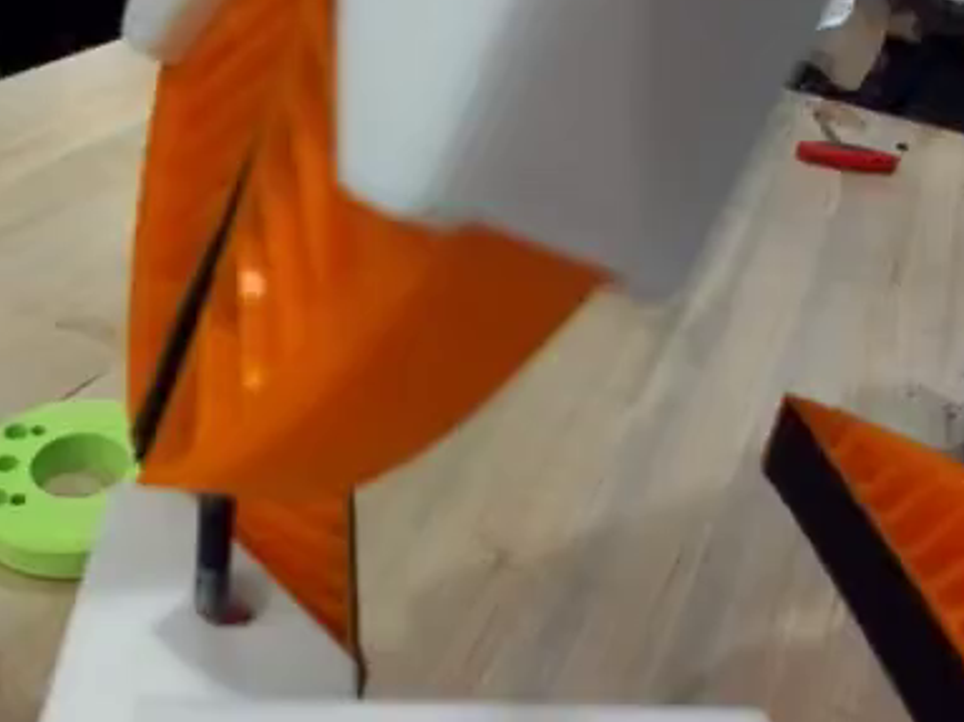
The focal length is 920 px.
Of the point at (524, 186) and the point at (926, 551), the point at (926, 551) is lower.
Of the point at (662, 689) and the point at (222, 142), the point at (662, 689) is lower.
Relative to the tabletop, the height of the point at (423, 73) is 26 cm.
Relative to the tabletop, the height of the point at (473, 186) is 26 cm.
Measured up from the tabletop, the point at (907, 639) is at 21 cm.
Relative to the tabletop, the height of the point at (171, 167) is 23 cm.
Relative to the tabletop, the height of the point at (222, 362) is 23 cm.
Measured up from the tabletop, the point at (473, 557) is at 0 cm.
